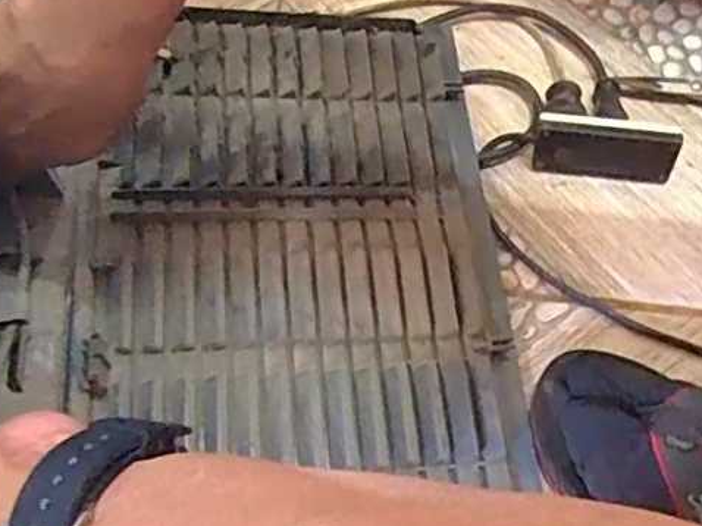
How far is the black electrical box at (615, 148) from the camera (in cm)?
60.2
